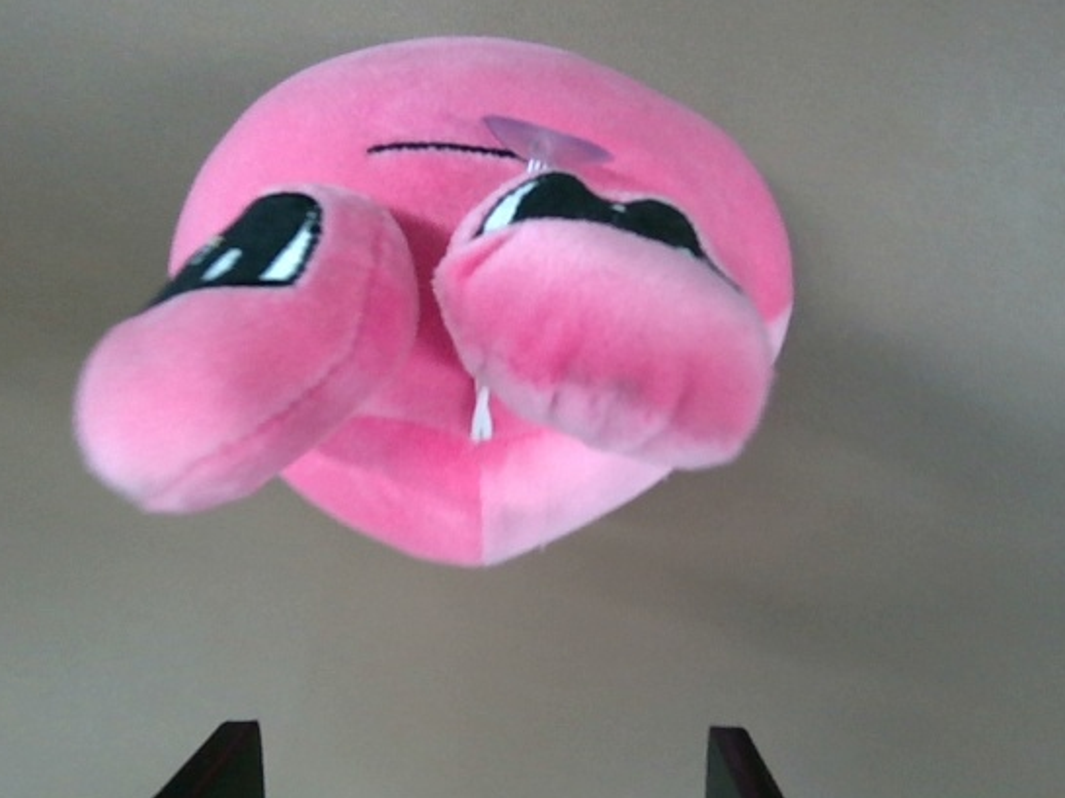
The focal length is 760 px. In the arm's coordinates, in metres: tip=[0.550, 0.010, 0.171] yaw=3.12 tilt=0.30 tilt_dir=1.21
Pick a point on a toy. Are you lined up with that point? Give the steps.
Toy: pixel (500, 465)
Going straight down, the gripper lands at: (554, 450)
Gap right in the picture ≈ 0.000 m
Gap up in the picture ≈ 0.055 m
Picture right, in the arm's axes = (cos(yaw), sin(yaw)) = (cos(3.12), sin(3.12)) = (-1.000, 0.022)
Picture up, in the arm's axes = (-sin(yaw), cos(yaw)) = (-0.022, -1.000)
Move = gap right * picture right + gap up * picture up = 0.000 * (-1.000, 0.022) + 0.055 * (-0.022, -1.000) = (-0.001, -0.055) m
Goal = tip + move = (0.550, 0.010) + (-0.001, -0.055) = (0.549, -0.045) m
Distance to move = sqrt((-0.001)^2 + (-0.055)^2) = 0.055 m
Lined up (within 0.02 m)? 0.055 >= 0.02, so no
